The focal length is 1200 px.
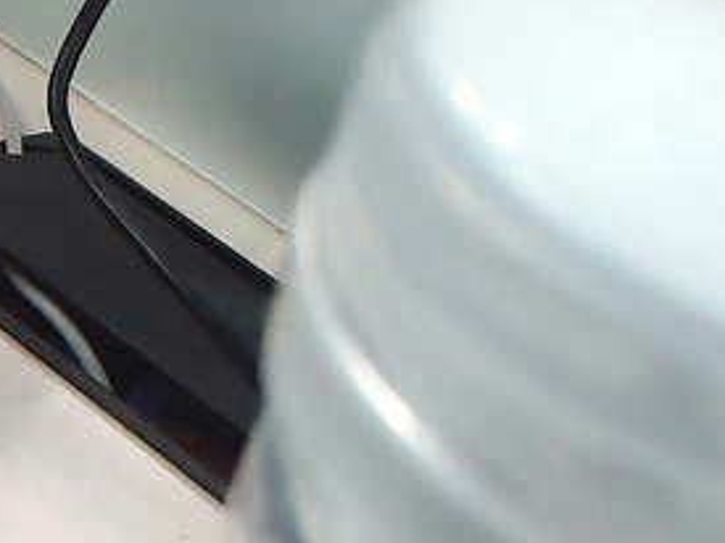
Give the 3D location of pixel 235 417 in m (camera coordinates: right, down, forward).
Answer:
(-0.043, 0.050, 0.409)

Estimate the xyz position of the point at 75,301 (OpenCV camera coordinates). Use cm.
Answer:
(-10.2, 1.1, 43.6)

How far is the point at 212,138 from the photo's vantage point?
0.558m

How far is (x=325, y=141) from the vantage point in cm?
51.9

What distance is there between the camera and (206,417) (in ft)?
1.351

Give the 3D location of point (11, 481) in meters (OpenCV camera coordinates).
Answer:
(-0.107, 0.064, 0.375)

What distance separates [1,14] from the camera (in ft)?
2.026

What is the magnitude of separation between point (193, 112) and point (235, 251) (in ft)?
0.258

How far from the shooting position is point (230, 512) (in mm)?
386

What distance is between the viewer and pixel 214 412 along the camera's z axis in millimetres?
409

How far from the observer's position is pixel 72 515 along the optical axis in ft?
1.215

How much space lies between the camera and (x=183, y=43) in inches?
21.63

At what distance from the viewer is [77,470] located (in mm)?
386
